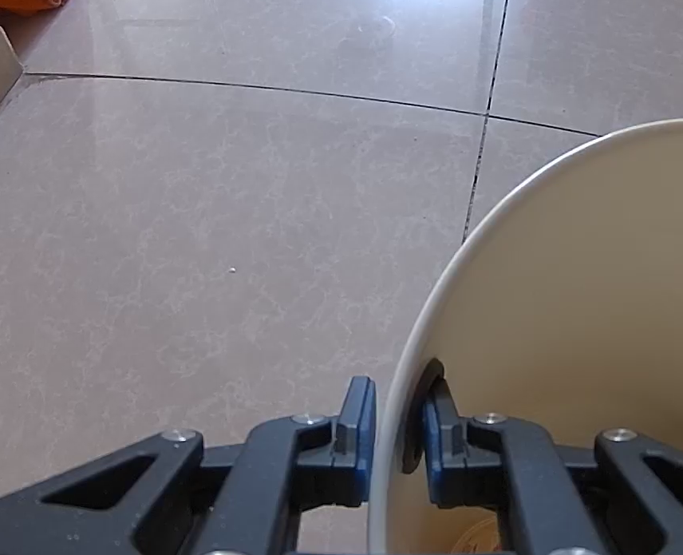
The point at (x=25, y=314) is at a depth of 397 mm.
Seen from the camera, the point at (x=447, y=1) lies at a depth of 515 mm.
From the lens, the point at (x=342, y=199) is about 412 mm away.
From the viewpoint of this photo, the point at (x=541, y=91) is 446 mm away.
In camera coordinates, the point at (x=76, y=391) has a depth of 363 mm.
